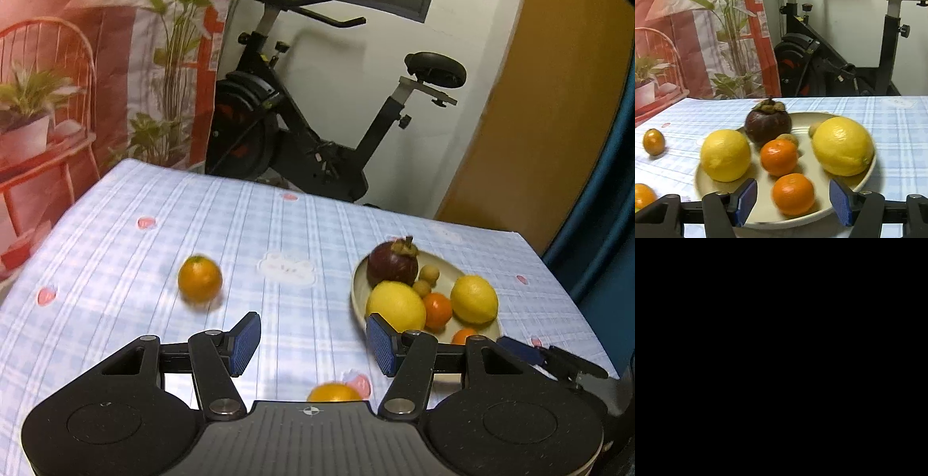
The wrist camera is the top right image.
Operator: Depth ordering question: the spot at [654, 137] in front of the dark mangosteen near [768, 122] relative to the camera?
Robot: No.
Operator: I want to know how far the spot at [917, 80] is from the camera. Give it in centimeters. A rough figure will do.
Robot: 101 cm.
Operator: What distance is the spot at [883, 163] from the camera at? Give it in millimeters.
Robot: 224 mm.
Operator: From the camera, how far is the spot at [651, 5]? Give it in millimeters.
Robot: 749 mm.
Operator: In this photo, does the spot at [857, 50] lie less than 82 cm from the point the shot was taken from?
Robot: No.
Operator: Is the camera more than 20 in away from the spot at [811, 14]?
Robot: Yes.
